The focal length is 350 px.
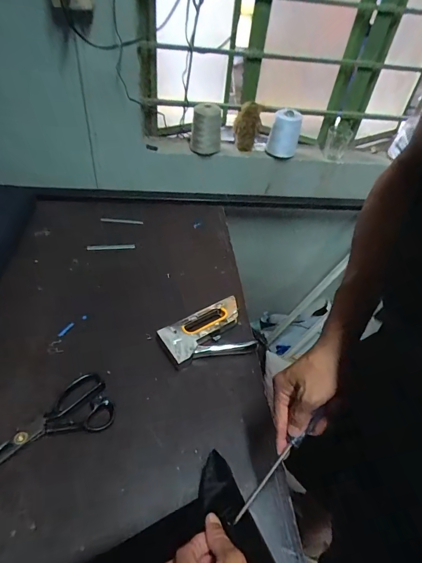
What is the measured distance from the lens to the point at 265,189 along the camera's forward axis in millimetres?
989

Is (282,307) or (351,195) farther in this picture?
(282,307)

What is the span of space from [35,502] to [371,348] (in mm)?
468

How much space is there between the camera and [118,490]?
47.2 centimetres

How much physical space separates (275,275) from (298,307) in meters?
0.158

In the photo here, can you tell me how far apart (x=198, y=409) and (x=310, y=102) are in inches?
36.67

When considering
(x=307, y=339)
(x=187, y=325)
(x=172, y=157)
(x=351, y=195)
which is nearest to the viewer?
(x=187, y=325)

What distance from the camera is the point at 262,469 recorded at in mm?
511

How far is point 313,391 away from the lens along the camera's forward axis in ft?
1.261

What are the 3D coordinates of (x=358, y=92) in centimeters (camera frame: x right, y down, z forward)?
(39.4, -50.6, 92.7)

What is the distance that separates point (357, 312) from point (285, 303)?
3.308 feet

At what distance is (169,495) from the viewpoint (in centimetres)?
47.5

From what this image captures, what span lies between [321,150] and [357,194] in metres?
0.168

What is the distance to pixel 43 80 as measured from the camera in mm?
742

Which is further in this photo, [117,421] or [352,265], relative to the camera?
[117,421]

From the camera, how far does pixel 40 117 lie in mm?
857

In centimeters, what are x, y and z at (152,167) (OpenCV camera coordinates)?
(-15.7, -30.6, 93.5)

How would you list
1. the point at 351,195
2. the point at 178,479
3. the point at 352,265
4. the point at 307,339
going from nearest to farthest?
1. the point at 352,265
2. the point at 178,479
3. the point at 351,195
4. the point at 307,339

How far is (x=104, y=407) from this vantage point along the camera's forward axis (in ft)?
1.788

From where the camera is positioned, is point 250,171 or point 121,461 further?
point 250,171

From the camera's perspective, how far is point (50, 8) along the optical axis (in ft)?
1.891

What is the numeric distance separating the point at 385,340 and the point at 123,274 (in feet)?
1.828

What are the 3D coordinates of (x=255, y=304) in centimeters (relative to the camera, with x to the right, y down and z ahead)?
(17.7, 9.2, 137.8)
